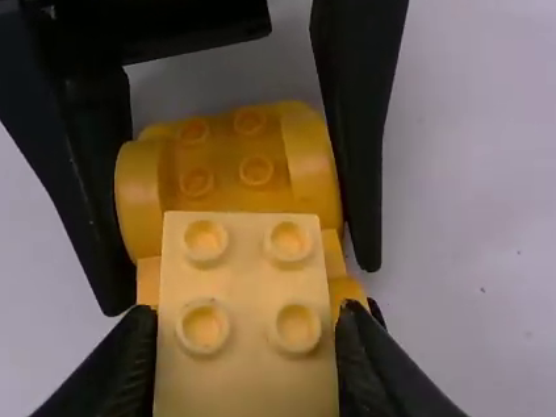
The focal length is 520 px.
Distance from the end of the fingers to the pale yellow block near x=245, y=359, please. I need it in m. 0.008
